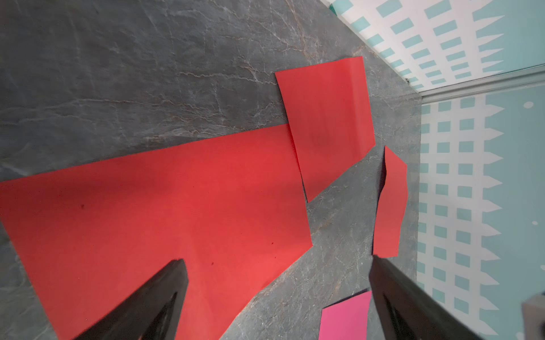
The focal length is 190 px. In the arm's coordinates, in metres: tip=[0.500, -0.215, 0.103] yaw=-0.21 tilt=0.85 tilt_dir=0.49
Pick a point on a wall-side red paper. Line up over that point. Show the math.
Wall-side red paper: pixel (205, 202)
Spot straight below the gripper: (209, 233)
Gap right in the image ≈ -0.004 m
Gap up in the image ≈ 0.025 m
Image right, in the arm's axes = (cos(yaw), sin(yaw)) = (cos(-0.21), sin(-0.21)) = (0.978, -0.208)
Image up, in the arm's axes = (-sin(yaw), cos(yaw)) = (0.208, 0.978)
Move = gap right × image right + gap up × image up = -0.004 × (0.978, -0.208) + 0.025 × (0.208, 0.978) = (0.001, 0.025) m
Target = tip + move = (0.500, -0.215) + (0.001, 0.025) = (0.501, -0.190) m
Distance to move = √(0.001² + 0.025²) = 0.025 m
Lined up already (within 0.02 m)? 0.025 ≥ 0.02, so no
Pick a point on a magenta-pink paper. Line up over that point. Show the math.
Magenta-pink paper: pixel (343, 322)
Spot straight below the gripper: (209, 233)
Gap right in the image ≈ 0.214 m
Gap up in the image ≈ -0.171 m
Image right, in the arm's axes = (cos(yaw), sin(yaw)) = (cos(-0.21), sin(-0.21)) = (0.978, -0.208)
Image up, in the arm's axes = (-sin(yaw), cos(yaw)) = (0.208, 0.978)
Move = gap right × image right + gap up × image up = 0.214 × (0.978, -0.208) + (-0.171) × (0.208, 0.978) = (0.174, -0.212) m
Target = tip + move = (0.500, -0.215) + (0.174, -0.212) = (0.674, -0.427) m
Distance to move = √(0.174² + (-0.212)²) = 0.274 m
Lined up already (within 0.02 m)? 0.274 ≥ 0.02, so no
